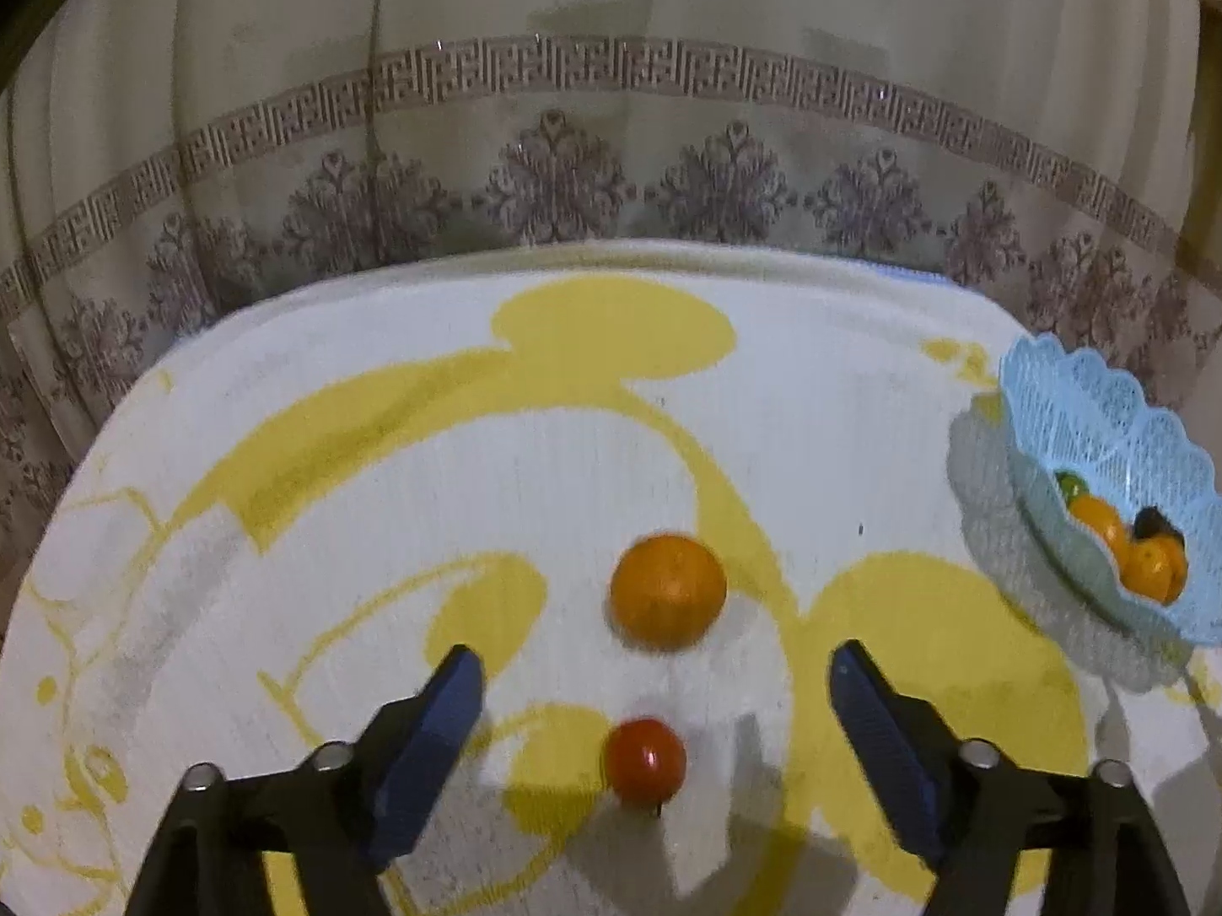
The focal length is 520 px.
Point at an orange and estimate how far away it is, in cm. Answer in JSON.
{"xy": [668, 586], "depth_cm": 16.4}
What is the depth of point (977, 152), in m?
0.36
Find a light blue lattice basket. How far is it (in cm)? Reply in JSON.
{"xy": [1075, 415], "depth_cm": 25.8}
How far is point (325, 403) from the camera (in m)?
0.23
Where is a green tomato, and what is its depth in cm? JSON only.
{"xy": [1071, 483], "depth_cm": 19.9}
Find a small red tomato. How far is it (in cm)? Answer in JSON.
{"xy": [644, 754], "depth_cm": 13.4}
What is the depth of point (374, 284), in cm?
32.6
